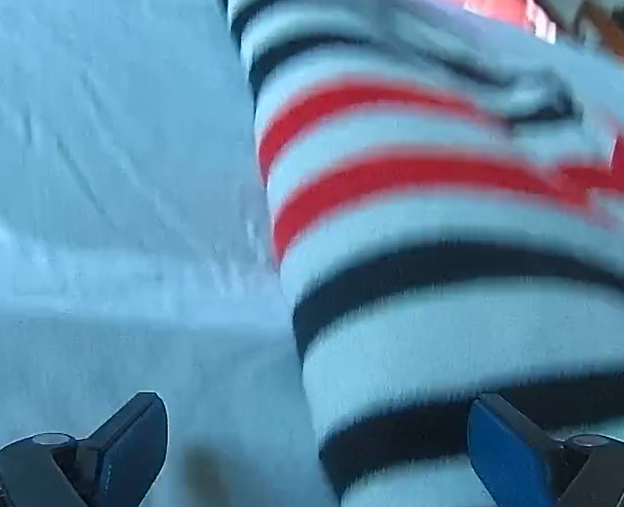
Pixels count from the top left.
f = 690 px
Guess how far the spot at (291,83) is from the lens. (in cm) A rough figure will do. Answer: About 24 cm.
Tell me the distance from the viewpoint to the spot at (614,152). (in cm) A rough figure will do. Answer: Roughly 31 cm from the viewpoint.
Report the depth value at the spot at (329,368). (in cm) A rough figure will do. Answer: I'd say 18 cm.
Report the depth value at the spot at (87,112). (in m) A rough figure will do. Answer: Estimated at 0.25 m.
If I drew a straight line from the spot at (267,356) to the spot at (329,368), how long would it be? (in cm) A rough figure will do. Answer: I get 3 cm.
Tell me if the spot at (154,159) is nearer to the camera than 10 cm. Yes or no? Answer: No
